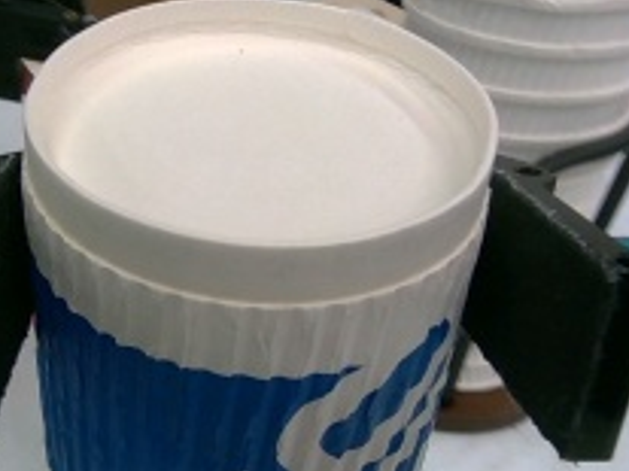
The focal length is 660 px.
In this image, the depth of the point at x=512, y=442 is roughly 28.2 cm.
The range from the camera to the point at x=375, y=71 is 9.7 cm.
From the viewpoint of this photo, the point at x=247, y=44 is 9.9 cm away.
A straight line from the point at x=235, y=326 to the point at x=247, y=44 would be 5.0 cm long.
